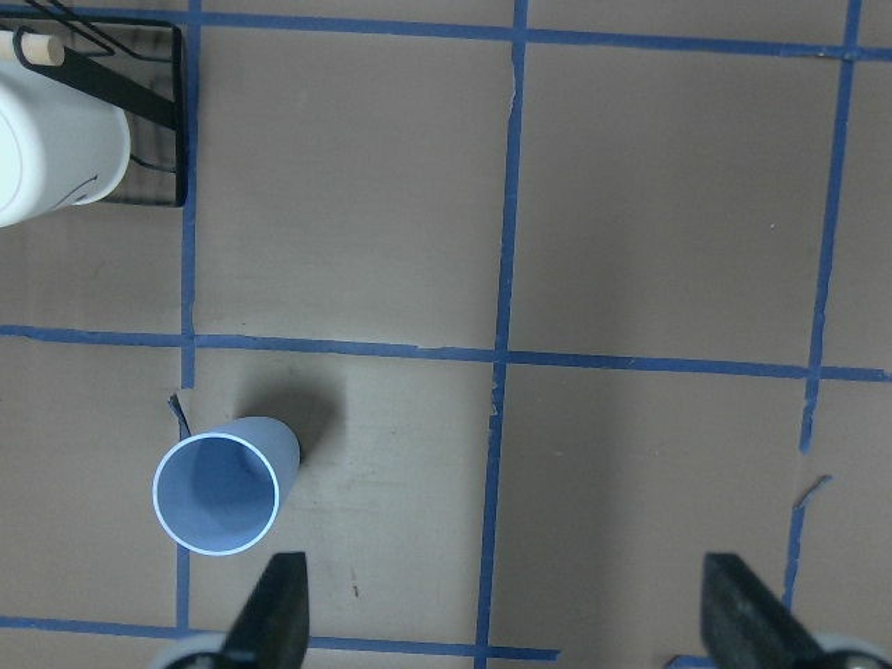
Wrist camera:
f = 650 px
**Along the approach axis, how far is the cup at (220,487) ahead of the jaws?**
303 millimeters

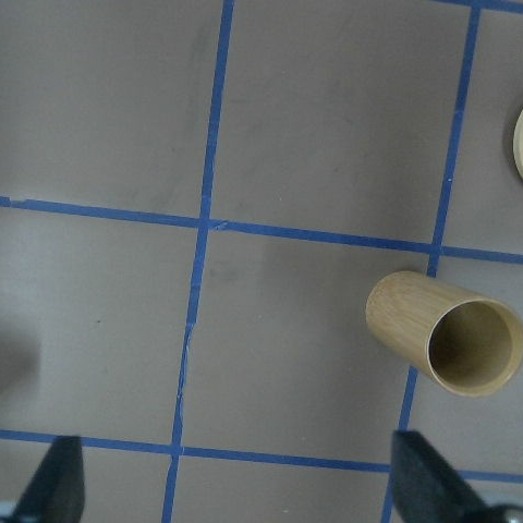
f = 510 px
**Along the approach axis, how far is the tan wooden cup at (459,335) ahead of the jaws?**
315 millimeters

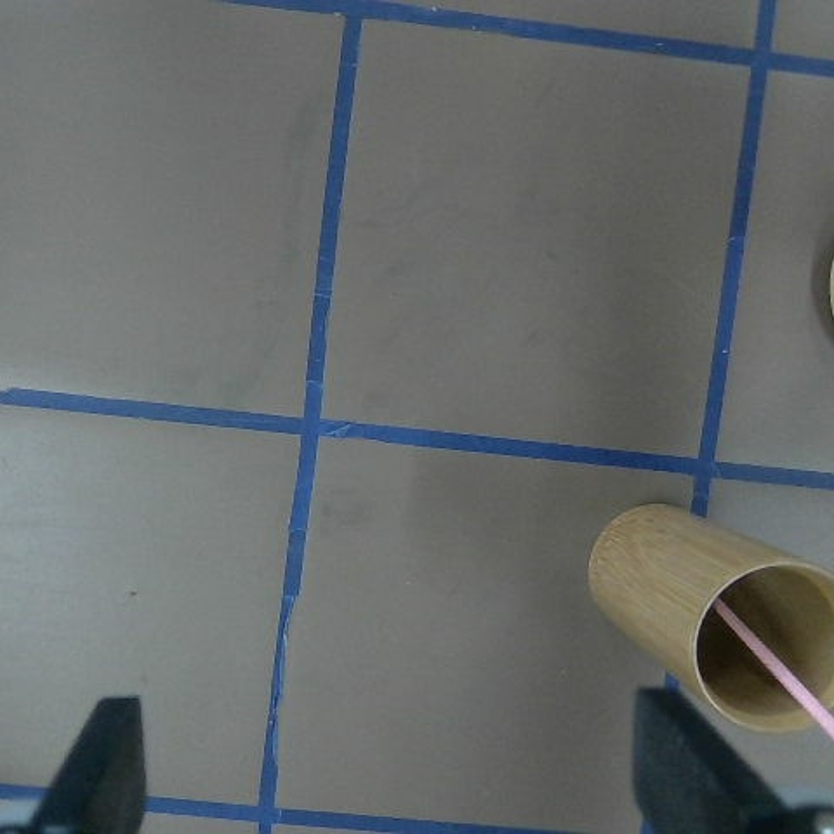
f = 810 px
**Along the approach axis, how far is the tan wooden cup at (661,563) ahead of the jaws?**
247 millimeters

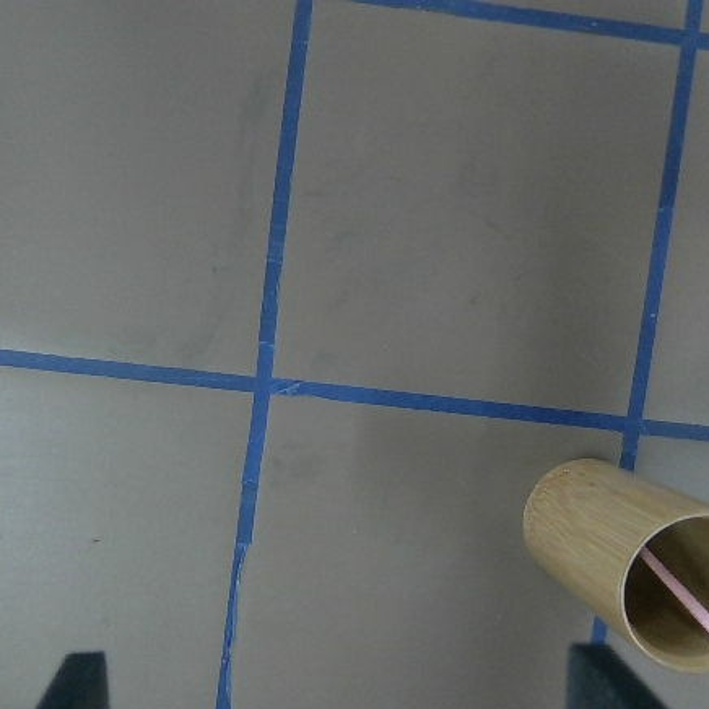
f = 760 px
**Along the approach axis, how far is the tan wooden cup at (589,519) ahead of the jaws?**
245 millimeters

